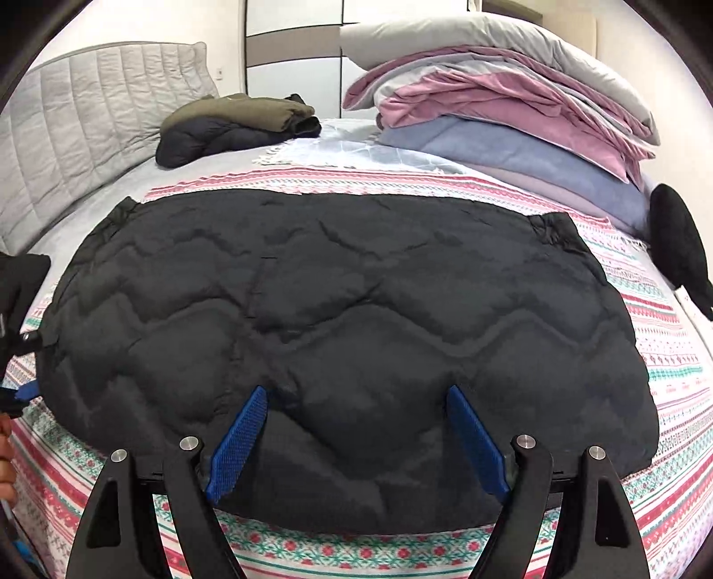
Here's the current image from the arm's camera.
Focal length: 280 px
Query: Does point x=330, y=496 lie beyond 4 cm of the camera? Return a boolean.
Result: True
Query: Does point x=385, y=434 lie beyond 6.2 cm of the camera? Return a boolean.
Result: True
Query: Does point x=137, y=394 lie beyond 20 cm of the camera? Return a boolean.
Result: False
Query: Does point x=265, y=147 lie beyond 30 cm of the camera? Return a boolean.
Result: True
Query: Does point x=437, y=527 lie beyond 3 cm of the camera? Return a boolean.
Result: True
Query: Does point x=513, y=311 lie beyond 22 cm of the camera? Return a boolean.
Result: False
